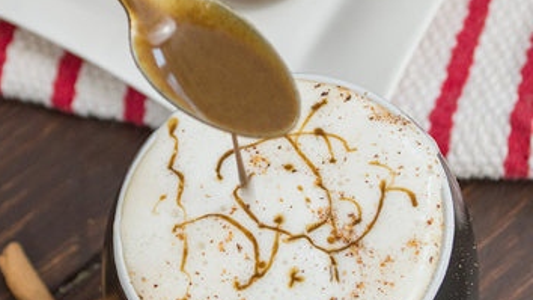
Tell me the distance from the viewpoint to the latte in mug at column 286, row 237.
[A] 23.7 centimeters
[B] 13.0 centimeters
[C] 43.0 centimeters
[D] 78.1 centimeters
C

